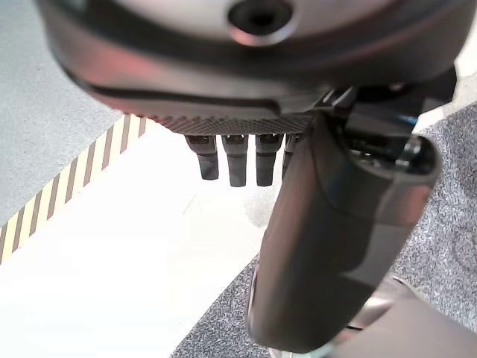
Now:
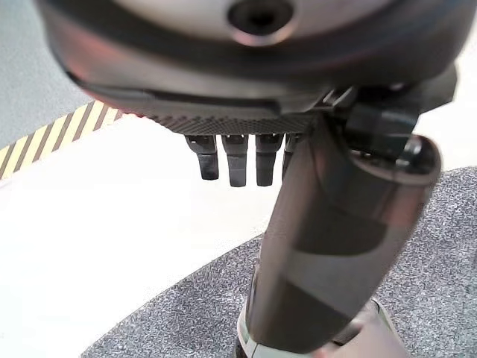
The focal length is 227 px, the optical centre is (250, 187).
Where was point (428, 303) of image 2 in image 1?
[442, 267]
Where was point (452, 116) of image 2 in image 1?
hidden
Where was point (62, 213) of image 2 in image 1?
[55, 296]
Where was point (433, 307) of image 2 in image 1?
[448, 269]
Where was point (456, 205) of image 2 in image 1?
hidden
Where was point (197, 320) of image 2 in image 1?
out of view
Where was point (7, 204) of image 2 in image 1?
out of view
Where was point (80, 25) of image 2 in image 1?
on the gripper
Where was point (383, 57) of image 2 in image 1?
on the gripper
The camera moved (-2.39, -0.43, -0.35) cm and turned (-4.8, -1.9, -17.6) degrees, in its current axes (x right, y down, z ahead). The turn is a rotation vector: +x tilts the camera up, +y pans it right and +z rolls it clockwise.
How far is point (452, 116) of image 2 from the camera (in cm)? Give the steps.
Same point in image 1: hidden, so can't triangulate
Depth by eye ≈ 50.2 cm
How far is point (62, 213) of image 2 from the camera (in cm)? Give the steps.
Same point in image 1: (55, 296)
Lens distortion: small
Corrected for the turn = (55, 296) rotated by (4.8, 1.9, 17.6) degrees = (53, 212)
Shift in x = 53 - 62 = -9 px, too small to triangulate
Depth by eye ≈ 58.6 cm
